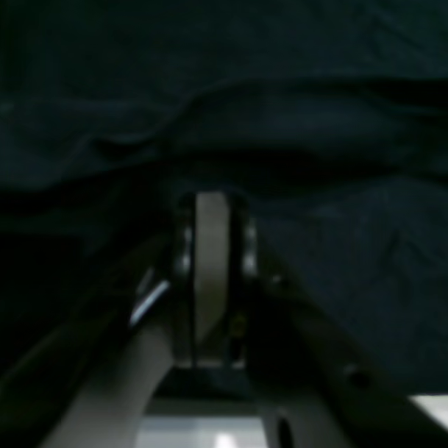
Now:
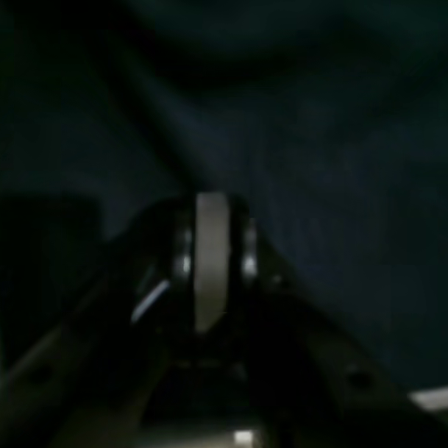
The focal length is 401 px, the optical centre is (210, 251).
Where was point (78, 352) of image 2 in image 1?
on the gripper
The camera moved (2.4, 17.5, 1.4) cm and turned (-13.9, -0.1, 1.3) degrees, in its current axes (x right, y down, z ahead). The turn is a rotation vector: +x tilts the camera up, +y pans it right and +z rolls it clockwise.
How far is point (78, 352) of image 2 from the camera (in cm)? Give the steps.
Match in image 1: it moves with the camera, so can't triangulate
Depth ~ 6.8 cm
